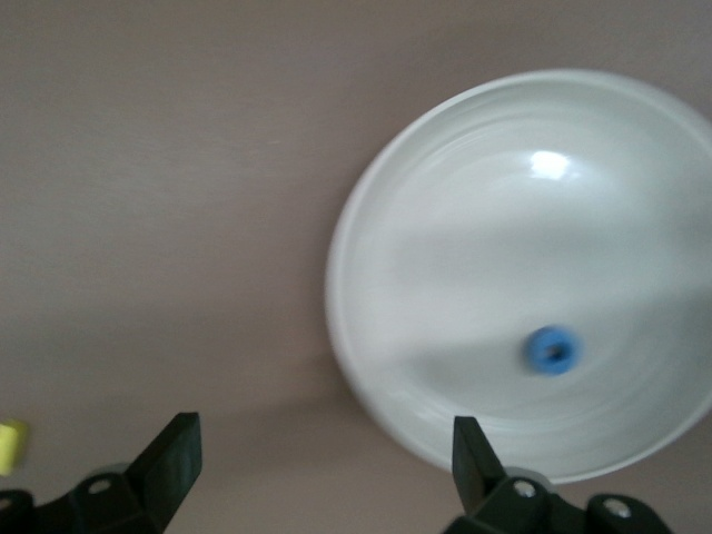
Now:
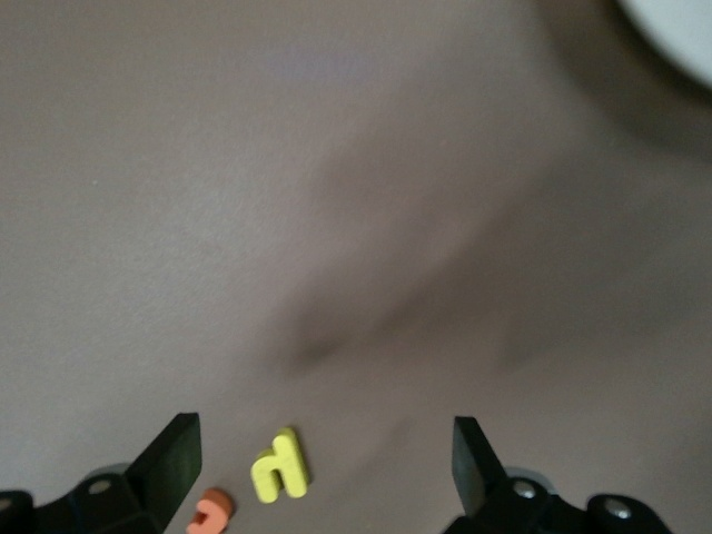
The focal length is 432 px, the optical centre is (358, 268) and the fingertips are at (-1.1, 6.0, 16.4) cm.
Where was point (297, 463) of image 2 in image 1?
[7, 452]
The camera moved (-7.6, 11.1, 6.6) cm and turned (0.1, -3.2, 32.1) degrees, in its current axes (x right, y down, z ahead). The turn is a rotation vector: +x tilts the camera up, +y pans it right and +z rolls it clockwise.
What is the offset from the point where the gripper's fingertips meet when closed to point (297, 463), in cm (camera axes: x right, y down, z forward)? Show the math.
In image 1: (7, 452)
Lens distortion: small
With the camera's turn undone = (7, 452) rotated by (-0.1, 3.2, -32.1) degrees = (188, 593)
Parallax in y = 593 - 463 = 130 px
Pixels from centre = 593 - 268 = 325 px
Depth = (focal length · move down - pixels from centre · move ahead) / parallax = (432 · 11.1 - 325 · 6.6) / 130 = (4795.2 - 2145) / 130 = 2650.2 / 130 = 20.4 cm
Right of the camera = (x - centre x) · depth / focal length = (297 - 358) · 20.4 / 432 = -2.9 cm
Down from the camera = (y - centre y) · depth / focal length = (463 - 268) · 20.4 / 432 = 9.2 cm
Offset = (right, down, depth) - fingertips = (-2.9, 9.2, 20.4) - (-1.1, 6.0, 16.4) = (-1.8, 3.2, 4.0) cm
Between the fingers? no
